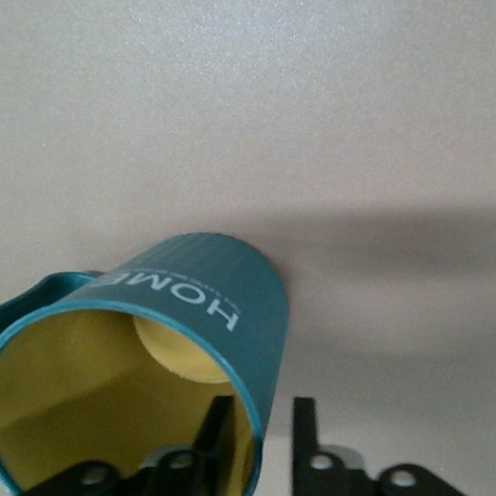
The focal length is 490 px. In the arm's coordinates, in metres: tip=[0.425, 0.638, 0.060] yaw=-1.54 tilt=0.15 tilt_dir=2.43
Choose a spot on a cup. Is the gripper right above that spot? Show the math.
Cup: pixel (104, 367)
Going straight down, the gripper lands at: (266, 426)
Error right in the image ≈ -0.070 m
Error up in the image ≈ 0.006 m
Image right, in the arm's axes = (cos(yaw), sin(yaw)) = (cos(-1.54), sin(-1.54)) = (0.031, -1.000)
Image up, in the arm's axes = (-sin(yaw), cos(yaw)) = (1.000, 0.031)
Move = error right * image right + error up * image up = -0.070 * (0.031, -1.000) + 0.006 * (1.000, 0.031) = (0.004, 0.070) m
Target = tip + move = (0.425, 0.638) + (0.004, 0.070) = (0.429, 0.708) m
Distance to move = sqrt(0.004^2 + 0.070^2) = 0.070 m
Lined up (within 0.02 m)? 0.070 >= 0.02, so no
